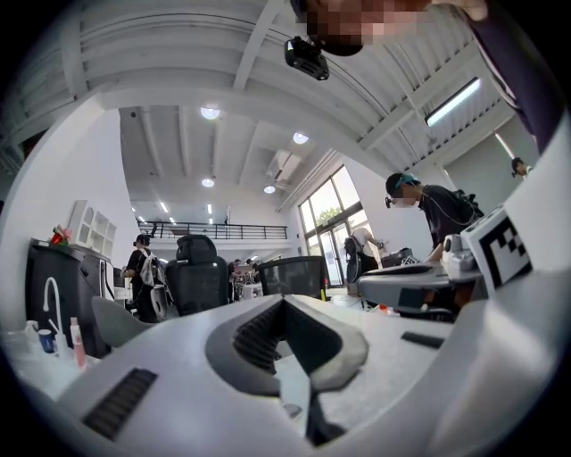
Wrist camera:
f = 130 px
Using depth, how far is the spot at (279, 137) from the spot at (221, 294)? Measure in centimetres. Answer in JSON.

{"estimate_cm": 531.2}

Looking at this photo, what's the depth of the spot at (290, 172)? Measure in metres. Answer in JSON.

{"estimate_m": 5.406}

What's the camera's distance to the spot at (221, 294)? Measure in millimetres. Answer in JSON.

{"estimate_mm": 652}

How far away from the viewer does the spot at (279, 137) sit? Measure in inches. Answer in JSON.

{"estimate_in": 174.1}

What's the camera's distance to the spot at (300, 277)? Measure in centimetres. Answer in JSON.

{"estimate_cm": 89.1}

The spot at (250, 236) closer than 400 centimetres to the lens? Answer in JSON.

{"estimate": false}

